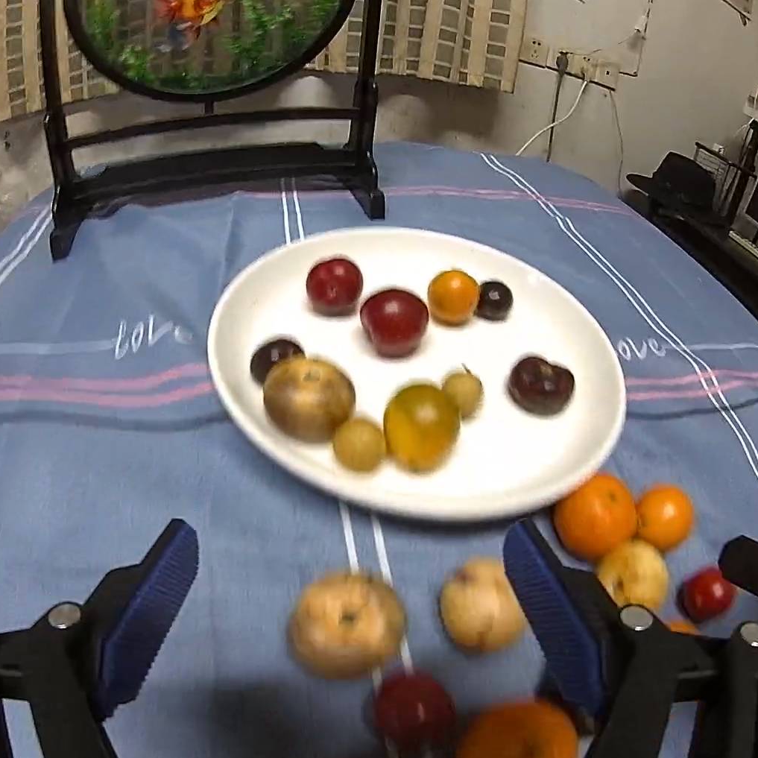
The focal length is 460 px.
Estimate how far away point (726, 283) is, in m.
0.83
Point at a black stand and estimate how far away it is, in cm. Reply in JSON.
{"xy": [350, 165], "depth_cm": 47.1}
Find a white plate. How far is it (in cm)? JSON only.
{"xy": [512, 460], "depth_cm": 23.5}
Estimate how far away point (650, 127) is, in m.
1.01
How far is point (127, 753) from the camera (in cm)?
12.3
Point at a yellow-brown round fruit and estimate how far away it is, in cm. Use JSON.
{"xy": [309, 396], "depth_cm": 21.5}
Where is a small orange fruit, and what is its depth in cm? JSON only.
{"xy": [665, 511], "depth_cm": 18.4}
